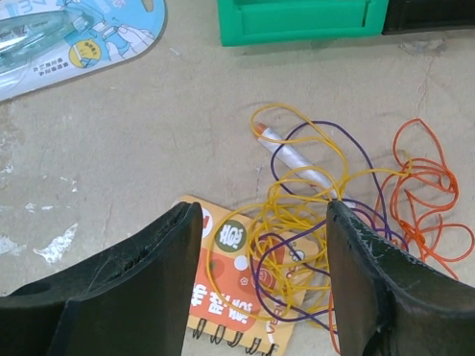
- Suppose a grasp at the current spot misses the correction tape pack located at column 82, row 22. Seen from the camera, which side of the correction tape pack did the empty grasp land on, right or left?
1. left 2. right
- 2
- To shove the correction tape pack toward the middle of the image, which side of it do you press on, left or right?
1. right 2. left
- 2
